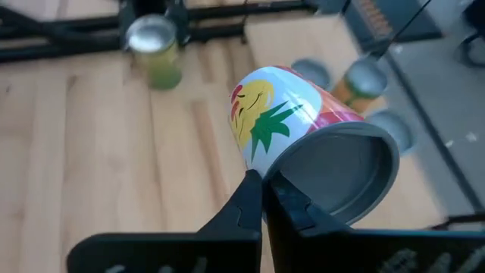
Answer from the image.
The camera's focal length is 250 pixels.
To grasp the can at x=152, y=30, the gripper must open about 2.5 inches.
Along its longest axis, the can at x=152, y=30 measures 4.5 inches.
